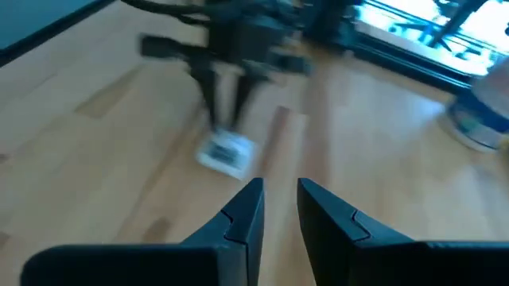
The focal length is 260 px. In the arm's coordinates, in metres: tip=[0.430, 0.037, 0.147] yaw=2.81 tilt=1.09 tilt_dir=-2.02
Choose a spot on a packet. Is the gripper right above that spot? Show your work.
Packet: at (225, 152)
Going straight down, the gripper lands at: (229, 278)
Error right in the picture ~ -0.017 m
Error up in the picture ~ 0.129 m
Picture right, in the arm's axes = (cos(yaw), sin(yaw)) = (cos(2.81), sin(2.81)) = (-0.946, 0.326)
Picture up, in the arm's axes = (-sin(yaw), cos(yaw)) = (-0.326, -0.946)
Move = error right * picture right + error up * picture up = -0.017 * (-0.946, 0.326) + 0.129 * (-0.326, -0.946) = (-0.026, -0.128) m
Goal = tip + move = (0.430, 0.037) + (-0.026, -0.128) = (0.404, -0.091) m
Length of the move = sqrt((-0.026)**2 + (-0.128)**2) = 0.131 m
Lined up (within 0.02 m)? 0.131 >= 0.02, so no
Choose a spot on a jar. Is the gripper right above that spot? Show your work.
Jar: at (481, 119)
Going straight down, the gripper lands at: (229, 278)
Error right in the picture ~ 0.358 m
Error up in the picture ~ 0.227 m
Picture right, in the arm's axes = (cos(yaw), sin(yaw)) = (cos(2.81), sin(2.81)) = (-0.946, 0.326)
Picture up, in the arm's axes = (-sin(yaw), cos(yaw)) = (-0.326, -0.946)
Move = error right * picture right + error up * picture up = 0.358 * (-0.946, 0.326) + 0.227 * (-0.326, -0.946) = (-0.413, -0.098) m
Goal = tip + move = (0.430, 0.037) + (-0.413, -0.098) = (0.017, -0.061) m
Length of the move = sqrt((-0.413)**2 + (-0.098)**2) = 0.424 m
Lined up (within 0.02 m)? 0.424 >= 0.02, so no
